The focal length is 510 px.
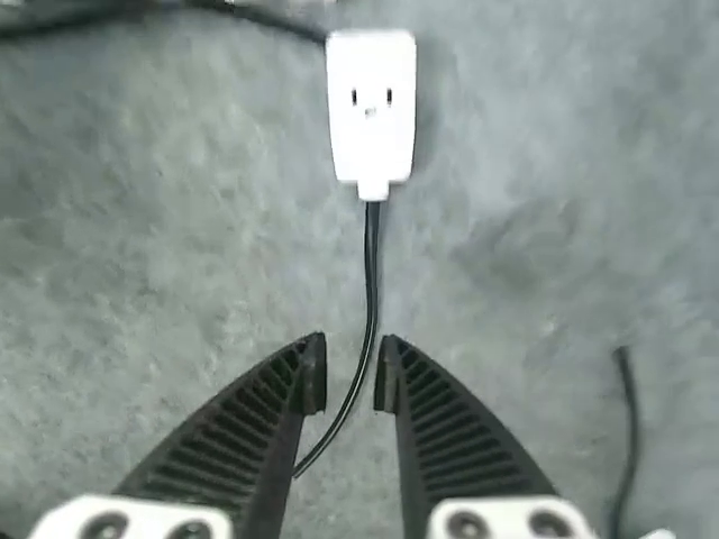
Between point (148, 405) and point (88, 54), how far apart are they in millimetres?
139

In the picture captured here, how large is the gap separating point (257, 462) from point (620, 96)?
196 millimetres

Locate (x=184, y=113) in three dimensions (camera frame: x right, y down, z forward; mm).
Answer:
(-70, -59, 191)

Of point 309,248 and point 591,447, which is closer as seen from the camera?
point 309,248

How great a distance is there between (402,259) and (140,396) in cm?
12.3

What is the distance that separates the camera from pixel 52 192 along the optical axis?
19.2 centimetres

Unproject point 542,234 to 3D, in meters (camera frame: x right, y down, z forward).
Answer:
(0.071, -0.015, 0.211)

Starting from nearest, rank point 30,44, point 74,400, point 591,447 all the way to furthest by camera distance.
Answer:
point 30,44 → point 74,400 → point 591,447

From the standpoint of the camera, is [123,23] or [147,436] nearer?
[123,23]

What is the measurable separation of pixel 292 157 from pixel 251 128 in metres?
0.019

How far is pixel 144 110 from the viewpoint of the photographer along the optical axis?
0.622 feet

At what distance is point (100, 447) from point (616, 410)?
8.94 inches

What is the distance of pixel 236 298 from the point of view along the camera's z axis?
0.206 m

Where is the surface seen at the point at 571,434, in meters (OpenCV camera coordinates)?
(0.092, 0.075, 0.232)

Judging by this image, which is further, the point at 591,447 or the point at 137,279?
the point at 591,447

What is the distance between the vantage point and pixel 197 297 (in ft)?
0.673

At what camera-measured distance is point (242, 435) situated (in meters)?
0.092

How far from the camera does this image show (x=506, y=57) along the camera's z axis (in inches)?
7.75

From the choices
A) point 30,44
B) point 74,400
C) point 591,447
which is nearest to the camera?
point 30,44

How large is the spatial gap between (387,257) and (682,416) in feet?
0.518

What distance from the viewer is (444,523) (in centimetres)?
7.4

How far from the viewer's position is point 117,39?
18.4 centimetres

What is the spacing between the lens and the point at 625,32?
7.84 inches
